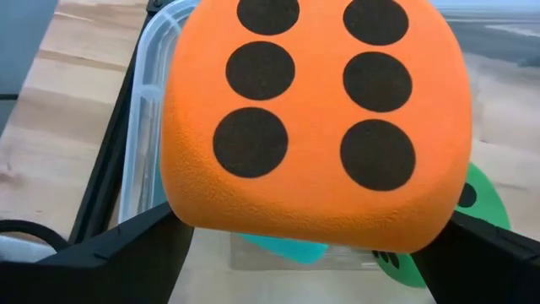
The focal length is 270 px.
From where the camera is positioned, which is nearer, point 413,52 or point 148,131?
point 413,52

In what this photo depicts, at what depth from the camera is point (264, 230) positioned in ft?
0.214

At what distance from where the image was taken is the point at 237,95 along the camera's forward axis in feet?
0.214

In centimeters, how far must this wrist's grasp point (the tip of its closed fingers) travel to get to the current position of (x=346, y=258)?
17.2

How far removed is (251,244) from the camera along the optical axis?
0.255 metres

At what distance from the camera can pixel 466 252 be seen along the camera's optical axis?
72 millimetres

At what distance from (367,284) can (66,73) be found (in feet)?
1.213

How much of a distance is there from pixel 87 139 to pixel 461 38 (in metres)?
0.400

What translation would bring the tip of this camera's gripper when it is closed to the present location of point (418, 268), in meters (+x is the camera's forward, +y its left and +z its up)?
(-0.019, -0.039, -0.019)

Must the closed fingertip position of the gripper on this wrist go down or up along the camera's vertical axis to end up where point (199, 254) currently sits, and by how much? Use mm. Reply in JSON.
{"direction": "down", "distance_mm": 74}

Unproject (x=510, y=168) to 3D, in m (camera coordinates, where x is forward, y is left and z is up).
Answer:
(0.268, -0.236, -0.014)

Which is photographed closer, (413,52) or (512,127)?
(413,52)

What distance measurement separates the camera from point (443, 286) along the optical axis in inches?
3.17

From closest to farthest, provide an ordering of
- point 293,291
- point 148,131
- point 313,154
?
1. point 313,154
2. point 148,131
3. point 293,291

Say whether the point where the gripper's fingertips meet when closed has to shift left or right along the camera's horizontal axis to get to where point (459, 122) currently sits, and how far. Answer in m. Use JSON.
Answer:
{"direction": "right", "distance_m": 0.034}

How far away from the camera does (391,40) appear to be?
67mm

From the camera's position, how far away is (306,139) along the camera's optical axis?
0.063 m

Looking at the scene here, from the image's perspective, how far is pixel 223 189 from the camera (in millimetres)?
62

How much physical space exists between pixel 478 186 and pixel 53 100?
15.31 inches

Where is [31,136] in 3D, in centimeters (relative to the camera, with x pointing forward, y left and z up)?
(27.4, 24.4, 1.8)

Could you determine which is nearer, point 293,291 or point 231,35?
point 231,35

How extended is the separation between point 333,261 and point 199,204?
21.9 centimetres

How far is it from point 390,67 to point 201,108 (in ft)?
0.153

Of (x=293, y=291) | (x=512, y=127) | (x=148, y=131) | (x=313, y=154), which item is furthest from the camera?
(x=512, y=127)

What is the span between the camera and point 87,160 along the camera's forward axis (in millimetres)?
269

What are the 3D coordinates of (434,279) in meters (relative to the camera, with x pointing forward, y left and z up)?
(0.085, -0.051, -0.039)

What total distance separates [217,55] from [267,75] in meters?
0.014
